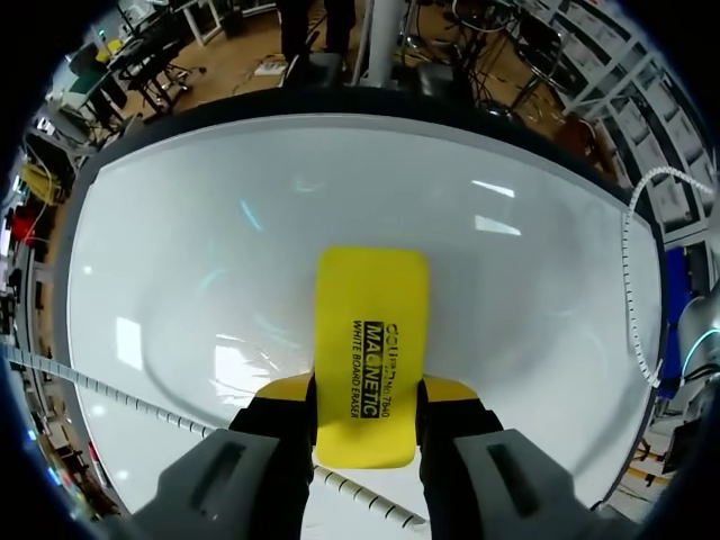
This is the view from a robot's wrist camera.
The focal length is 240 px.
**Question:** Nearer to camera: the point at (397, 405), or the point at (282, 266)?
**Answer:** The point at (397, 405)

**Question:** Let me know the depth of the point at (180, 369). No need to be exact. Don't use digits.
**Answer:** Eleven centimetres

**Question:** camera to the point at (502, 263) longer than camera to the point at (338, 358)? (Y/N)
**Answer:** Y

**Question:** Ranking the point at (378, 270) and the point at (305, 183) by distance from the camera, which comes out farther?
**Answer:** The point at (305, 183)

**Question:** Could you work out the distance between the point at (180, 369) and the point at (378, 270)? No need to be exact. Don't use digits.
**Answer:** Fifteen centimetres

